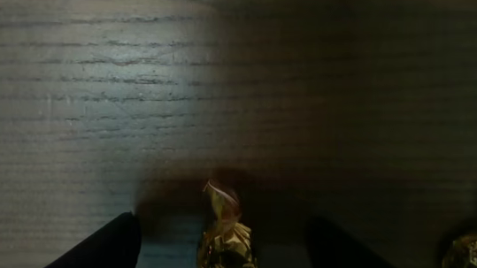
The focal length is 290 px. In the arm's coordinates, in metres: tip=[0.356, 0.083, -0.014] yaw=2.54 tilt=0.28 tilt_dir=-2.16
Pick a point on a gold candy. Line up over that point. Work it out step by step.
Gold candy: at (226, 253)
Spot straight below the gripper: (227, 216)
Gap right in the image ≈ 0.000 m
Gap up in the image ≈ -0.004 m
Image right, in the arm's axes = (cos(yaw), sin(yaw)) = (cos(2.54), sin(2.54)) = (-0.824, 0.566)
Image up, in the arm's axes = (-sin(yaw), cos(yaw)) = (-0.566, -0.824)
Move = gap right × image right + gap up × image up = 0.000 × (-0.824, 0.566) + (-0.004) × (-0.566, -0.824) = (0.002, 0.003) m
Target = tip + move = (0.356, 0.083) + (0.002, 0.003) = (0.358, 0.086) m
Distance to move = √(0.002² + 0.003²) = 0.004 m
Lined up before moving (within 0.02 m)? 0.004 < 0.02, so yes
